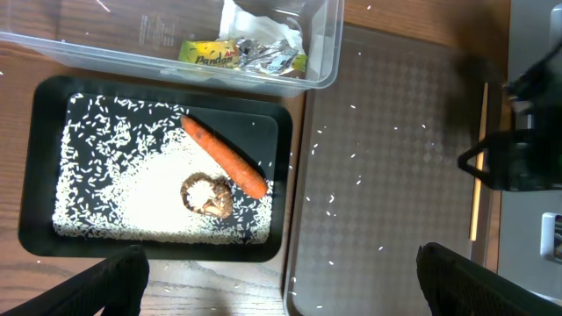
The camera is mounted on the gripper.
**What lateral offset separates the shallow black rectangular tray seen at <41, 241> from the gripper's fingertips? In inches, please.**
10.6 in left

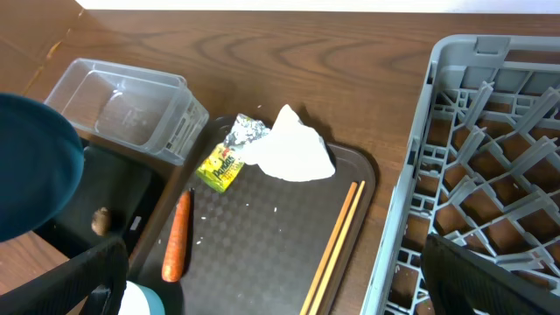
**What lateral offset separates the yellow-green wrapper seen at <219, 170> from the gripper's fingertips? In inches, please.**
3.7 in left

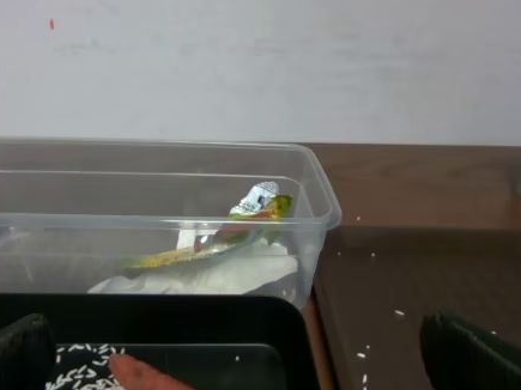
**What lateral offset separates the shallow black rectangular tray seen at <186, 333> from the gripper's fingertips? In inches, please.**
1.5 in left

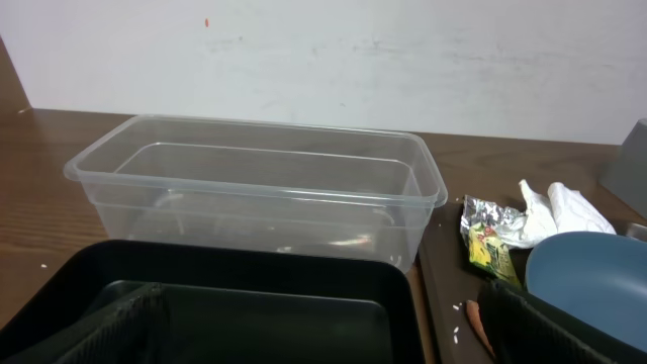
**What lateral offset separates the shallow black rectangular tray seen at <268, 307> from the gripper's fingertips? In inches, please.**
1.9 in left

